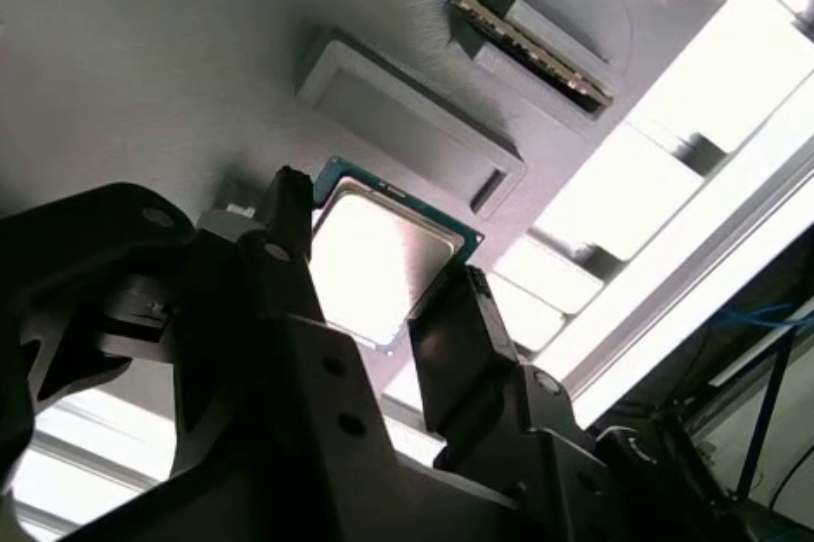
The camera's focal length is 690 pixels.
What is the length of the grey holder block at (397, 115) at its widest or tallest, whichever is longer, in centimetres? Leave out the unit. 5.9
